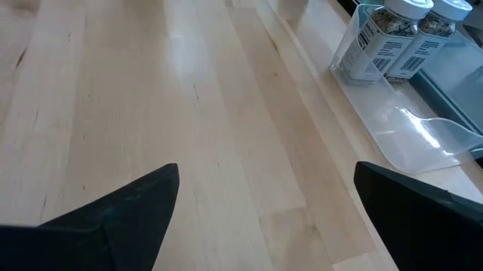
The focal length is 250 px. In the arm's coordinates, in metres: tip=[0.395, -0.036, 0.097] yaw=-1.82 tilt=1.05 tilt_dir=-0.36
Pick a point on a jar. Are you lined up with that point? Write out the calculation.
Jar: pixel (388, 32)
Going straight down, the gripper lands at: (229, 241)
Gap right in the image ≈ 0.151 m
Gap up in the image ≈ 0.198 m
Image right, in the arm's axes = (cos(yaw), sin(yaw)) = (cos(-1.82), sin(-1.82)) = (-0.247, -0.969)
Image up, in the arm's axes = (-sin(yaw), cos(yaw)) = (0.969, -0.247)
Move = gap right × image right + gap up × image up = 0.151 × (-0.247, -0.969) + 0.198 × (0.969, -0.247) = (0.155, -0.195) m
Goal = tip + move = (0.395, -0.036) + (0.155, -0.195) = (0.550, -0.231) m
Length of the move = √(0.155² + (-0.195)²) = 0.249 m
Lined up (within 0.02 m)? 0.249 ≥ 0.02, so no
